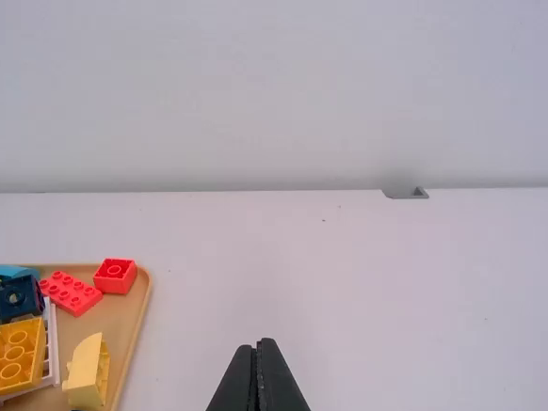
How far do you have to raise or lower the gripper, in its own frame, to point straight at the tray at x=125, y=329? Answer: down by 0.155 metres
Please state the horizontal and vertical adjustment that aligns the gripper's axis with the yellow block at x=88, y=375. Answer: left by 0.119 metres; down by 0.136 metres
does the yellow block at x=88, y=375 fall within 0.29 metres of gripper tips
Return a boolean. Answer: true
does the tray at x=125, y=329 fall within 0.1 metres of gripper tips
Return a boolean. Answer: false
